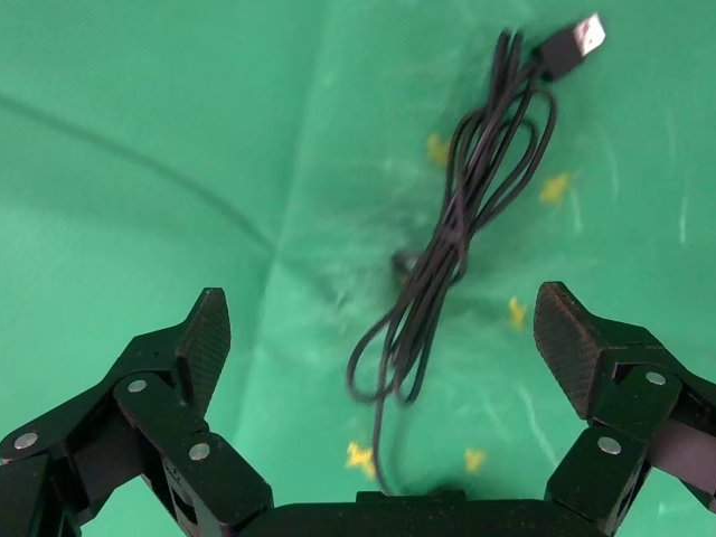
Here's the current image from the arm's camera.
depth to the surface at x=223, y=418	8.5 inches
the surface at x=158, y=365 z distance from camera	4.2 inches
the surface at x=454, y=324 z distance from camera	9.0 inches
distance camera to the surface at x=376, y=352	8.7 inches
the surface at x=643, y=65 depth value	8.5 inches
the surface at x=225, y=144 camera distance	7.4 inches
